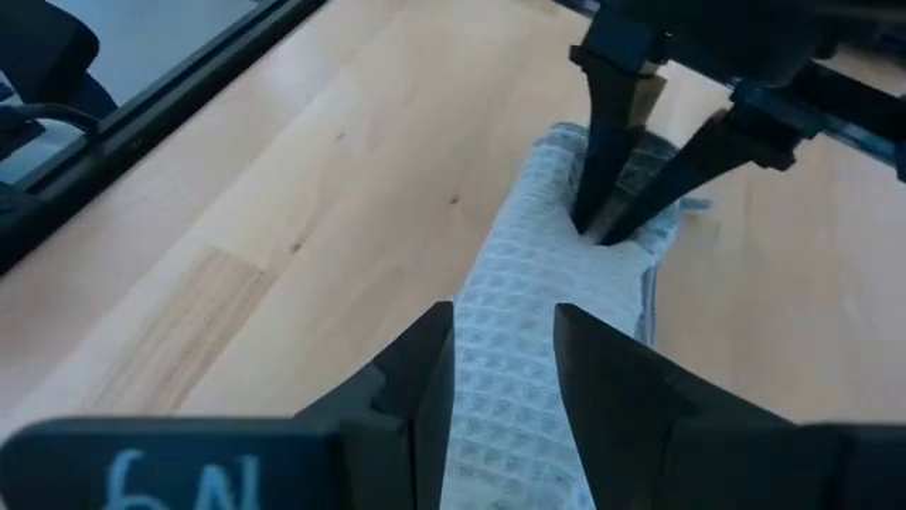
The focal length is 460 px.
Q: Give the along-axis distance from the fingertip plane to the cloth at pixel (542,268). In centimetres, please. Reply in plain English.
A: The forward distance from the fingertips along the gripper's pointing direction to the cloth at pixel (542,268) is 8.3cm.
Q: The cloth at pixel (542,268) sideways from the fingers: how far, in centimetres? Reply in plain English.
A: The arm's lateral step to align the jaws with the cloth at pixel (542,268) is 2.7cm to the right.
